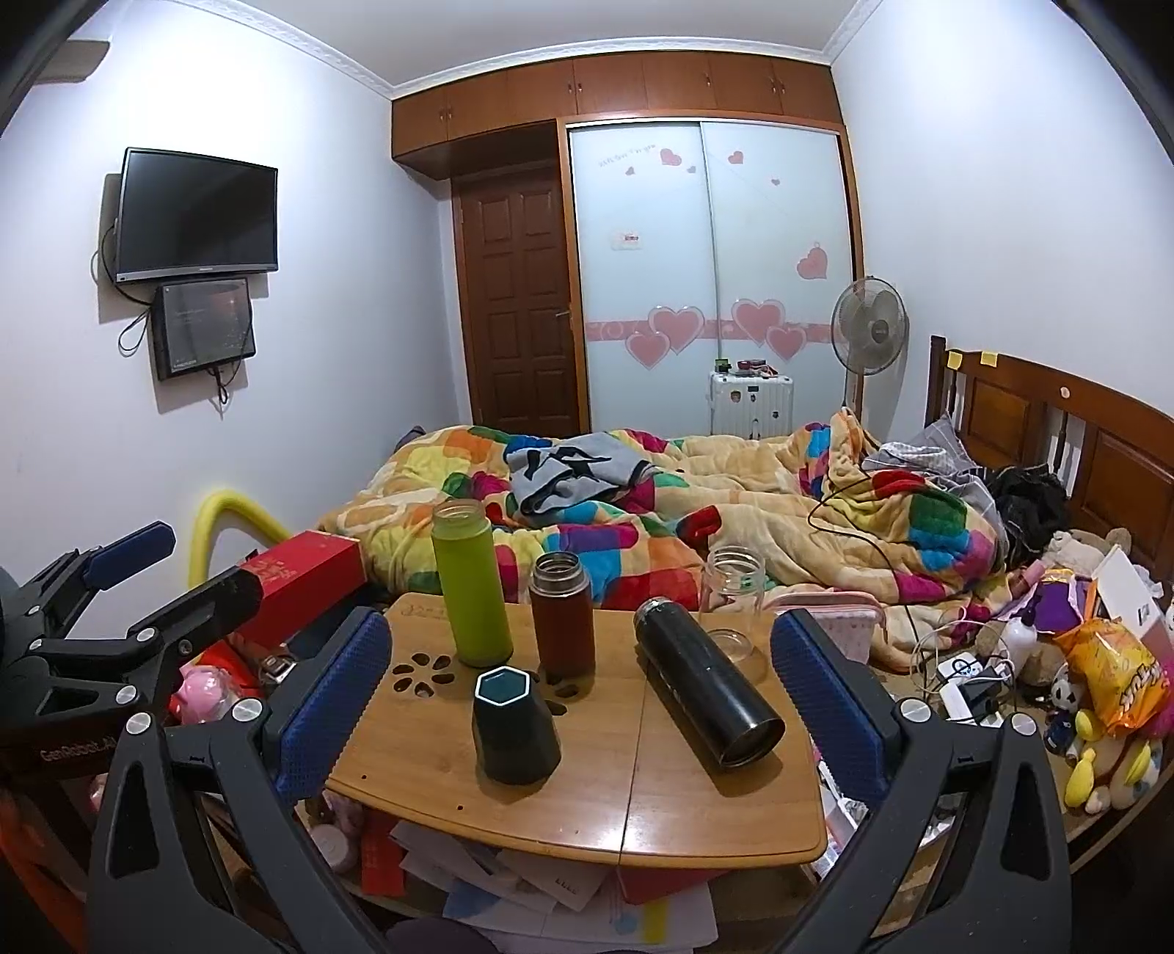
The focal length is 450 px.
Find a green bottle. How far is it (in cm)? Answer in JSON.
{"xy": [462, 531], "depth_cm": 42.6}
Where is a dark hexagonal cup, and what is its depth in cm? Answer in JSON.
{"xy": [515, 740], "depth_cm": 31.3}
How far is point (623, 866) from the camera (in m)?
0.248
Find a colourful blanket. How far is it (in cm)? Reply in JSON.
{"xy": [797, 498], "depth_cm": 95.8}
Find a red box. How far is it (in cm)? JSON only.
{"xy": [307, 571], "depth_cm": 67.1}
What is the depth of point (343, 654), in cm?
9.1
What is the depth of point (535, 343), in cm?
302.8
